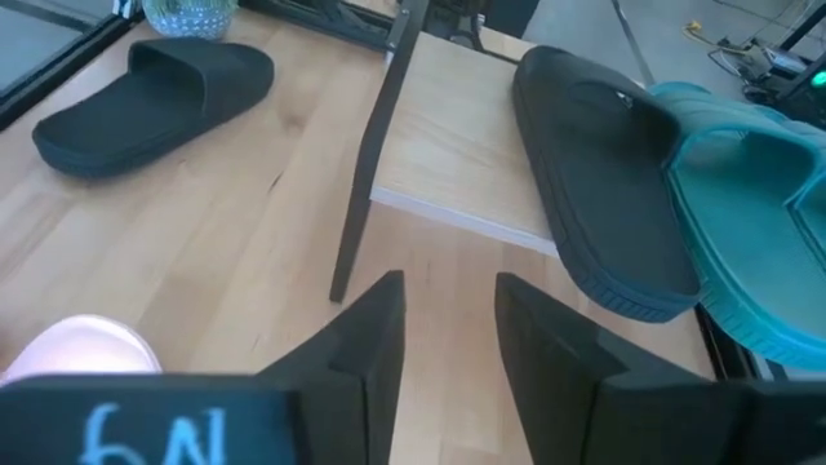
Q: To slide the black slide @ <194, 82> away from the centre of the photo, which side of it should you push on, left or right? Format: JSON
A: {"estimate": "right"}
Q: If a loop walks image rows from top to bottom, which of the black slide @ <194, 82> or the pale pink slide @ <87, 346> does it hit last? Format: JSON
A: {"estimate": "the pale pink slide"}
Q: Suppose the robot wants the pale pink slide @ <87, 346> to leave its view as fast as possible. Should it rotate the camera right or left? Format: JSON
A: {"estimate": "right"}
